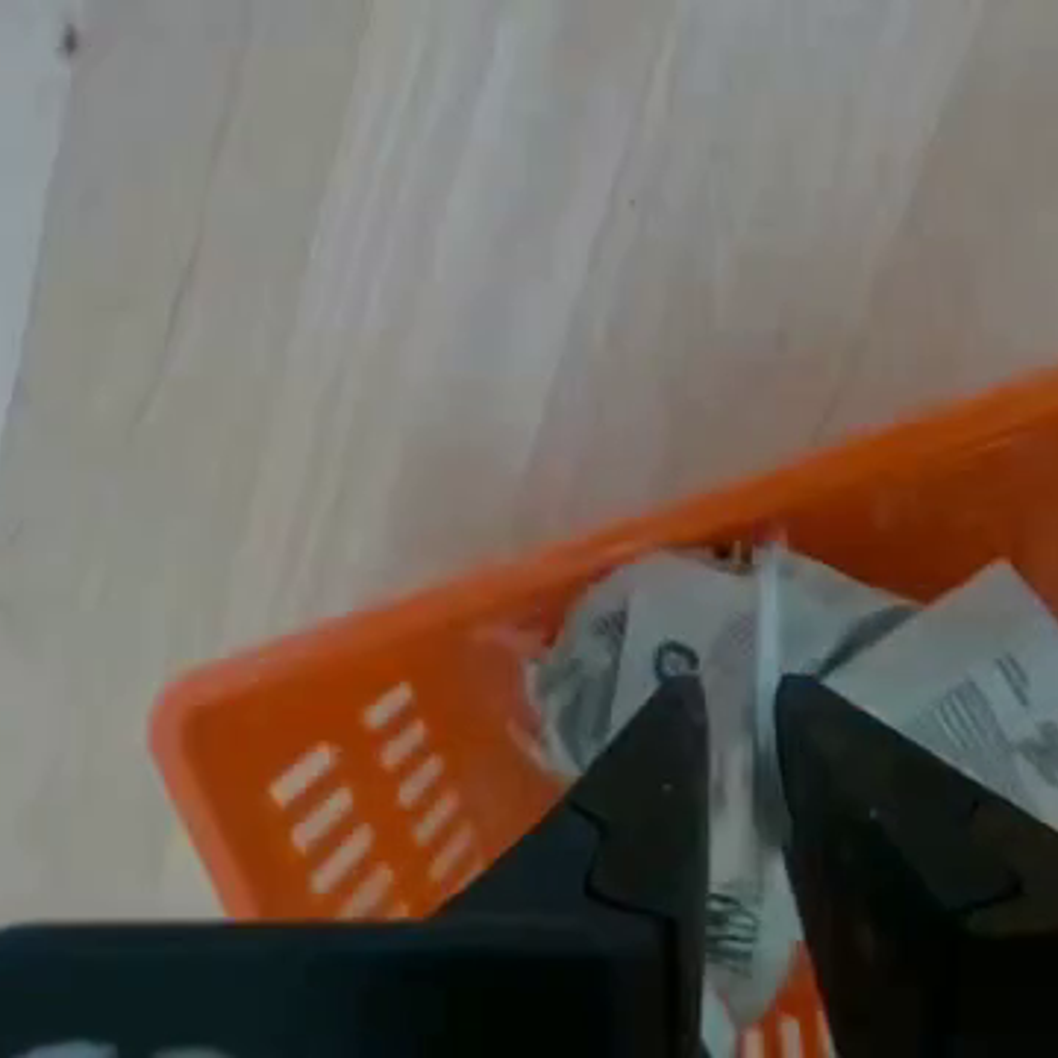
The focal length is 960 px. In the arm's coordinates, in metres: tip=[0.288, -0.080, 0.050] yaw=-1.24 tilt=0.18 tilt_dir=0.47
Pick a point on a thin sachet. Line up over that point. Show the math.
Thin sachet: at (756, 636)
Going straight down, the gripper lands at: (716, 621)
Error right in the picture ≈ 0.006 m
Error up in the picture ≈ -0.002 m
Picture right, in the arm's axes = (cos(yaw), sin(yaw)) = (cos(-1.24), sin(-1.24)) = (0.325, -0.946)
Picture up, in the arm's axes = (-sin(yaw), cos(yaw)) = (0.946, 0.325)
Move = error right * picture right + error up * picture up = 0.006 * (0.325, -0.946) + (-0.002) * (0.946, 0.325) = (0.000, -0.006) m
New position = tip + move = (0.288, -0.080) + (0.000, -0.006) = (0.288, -0.086) m
Distance to move = sqrt(0.000^2 + (-0.006)^2) = 0.006 m
Lined up to begin with (within 0.02 m)? 0.006 < 0.02, so yes
